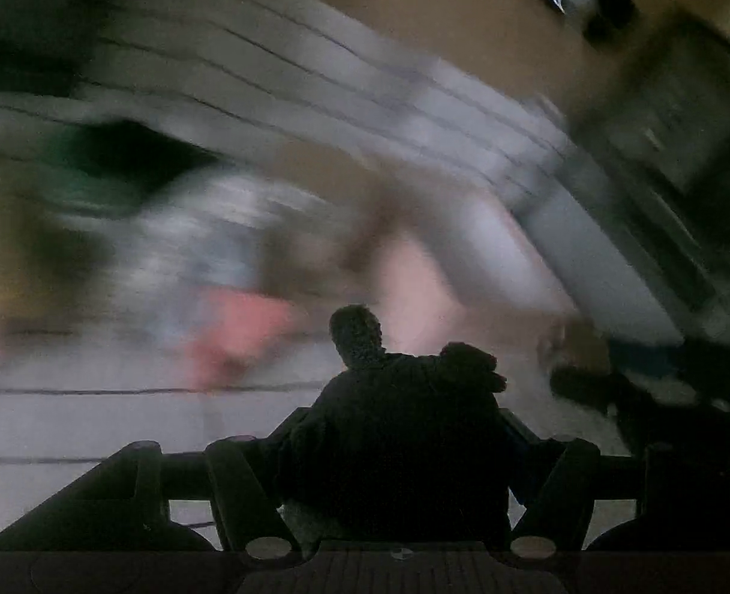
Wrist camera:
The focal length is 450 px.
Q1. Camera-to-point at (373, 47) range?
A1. About 382 millimeters

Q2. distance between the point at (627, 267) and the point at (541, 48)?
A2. About 289 millimeters

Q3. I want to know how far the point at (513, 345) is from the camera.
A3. About 406 millimeters

